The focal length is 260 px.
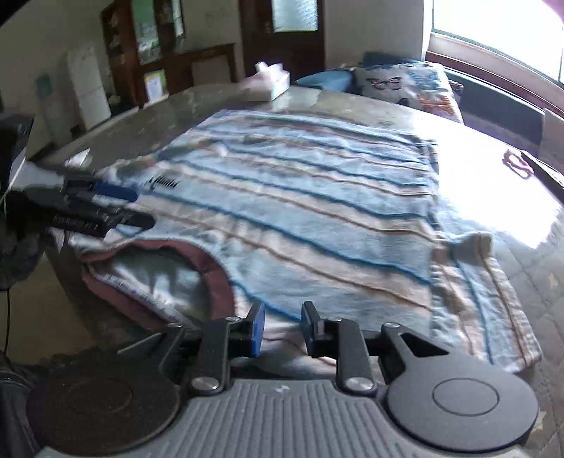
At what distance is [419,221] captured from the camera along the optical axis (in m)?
0.23

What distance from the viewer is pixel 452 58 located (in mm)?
1344

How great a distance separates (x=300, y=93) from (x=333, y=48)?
1.60 metres

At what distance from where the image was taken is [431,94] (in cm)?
115.0

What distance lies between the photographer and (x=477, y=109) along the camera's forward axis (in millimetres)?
1191

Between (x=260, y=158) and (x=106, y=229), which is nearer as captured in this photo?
(x=106, y=229)

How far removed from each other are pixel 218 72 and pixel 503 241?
2.90 meters

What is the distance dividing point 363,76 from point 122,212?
5.405 ft

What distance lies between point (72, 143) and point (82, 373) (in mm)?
4334

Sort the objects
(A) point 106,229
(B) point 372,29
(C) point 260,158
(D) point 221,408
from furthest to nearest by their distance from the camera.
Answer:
(B) point 372,29
(C) point 260,158
(A) point 106,229
(D) point 221,408

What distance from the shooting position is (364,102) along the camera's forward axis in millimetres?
529

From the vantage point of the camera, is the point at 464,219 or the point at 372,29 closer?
the point at 464,219

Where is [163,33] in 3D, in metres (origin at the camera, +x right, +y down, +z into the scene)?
(-1.533, -2.723, 2.293)

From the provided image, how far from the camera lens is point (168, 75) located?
8.144 ft

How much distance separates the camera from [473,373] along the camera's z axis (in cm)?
5.0

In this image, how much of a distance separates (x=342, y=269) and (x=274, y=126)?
323mm

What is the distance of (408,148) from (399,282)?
26.4 centimetres

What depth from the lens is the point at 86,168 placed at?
401 millimetres

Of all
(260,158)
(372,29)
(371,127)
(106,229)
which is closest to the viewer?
(106,229)

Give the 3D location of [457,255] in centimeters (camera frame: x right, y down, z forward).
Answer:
(16.4, 1.1, 20.5)

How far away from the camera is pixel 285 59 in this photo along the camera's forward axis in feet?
6.61

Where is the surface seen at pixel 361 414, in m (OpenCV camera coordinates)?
(0.017, 0.036, 0.045)

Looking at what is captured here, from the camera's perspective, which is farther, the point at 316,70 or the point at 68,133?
the point at 68,133
